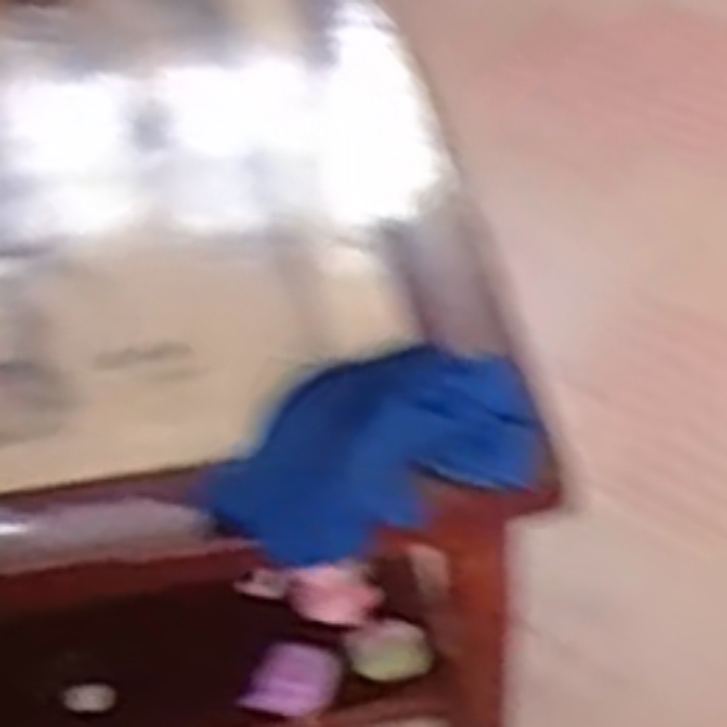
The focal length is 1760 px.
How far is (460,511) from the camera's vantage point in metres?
1.234

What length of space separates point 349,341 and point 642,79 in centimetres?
106.7

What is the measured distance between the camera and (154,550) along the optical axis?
1211 mm

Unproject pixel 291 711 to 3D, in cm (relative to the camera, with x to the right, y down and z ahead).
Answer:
(-6.0, 29.1, 145.1)

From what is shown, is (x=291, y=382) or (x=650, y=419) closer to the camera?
(x=291, y=382)

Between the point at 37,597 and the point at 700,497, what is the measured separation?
0.791 m

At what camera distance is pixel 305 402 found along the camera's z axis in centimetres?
125.0

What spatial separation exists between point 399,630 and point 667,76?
3.487 ft

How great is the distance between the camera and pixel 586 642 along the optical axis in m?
1.591

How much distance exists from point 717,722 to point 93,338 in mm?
679

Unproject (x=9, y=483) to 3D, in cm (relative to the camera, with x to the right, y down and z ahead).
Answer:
(-24.8, 8.4, 122.9)

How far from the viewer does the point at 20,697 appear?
1.478 metres

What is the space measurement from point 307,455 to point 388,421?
0.061 m

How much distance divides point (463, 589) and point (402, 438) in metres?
0.194

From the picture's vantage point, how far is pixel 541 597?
62.84 inches

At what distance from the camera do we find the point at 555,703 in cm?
155.0

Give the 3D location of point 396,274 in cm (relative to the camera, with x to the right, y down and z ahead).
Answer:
(2.6, -6.9, 137.9)

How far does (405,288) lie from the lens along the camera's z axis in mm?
1372

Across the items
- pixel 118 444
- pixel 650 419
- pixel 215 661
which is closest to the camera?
pixel 118 444

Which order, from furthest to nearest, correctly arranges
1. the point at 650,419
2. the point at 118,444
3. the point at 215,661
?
1. the point at 650,419
2. the point at 215,661
3. the point at 118,444

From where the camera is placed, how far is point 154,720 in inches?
58.11

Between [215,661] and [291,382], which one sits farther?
[215,661]
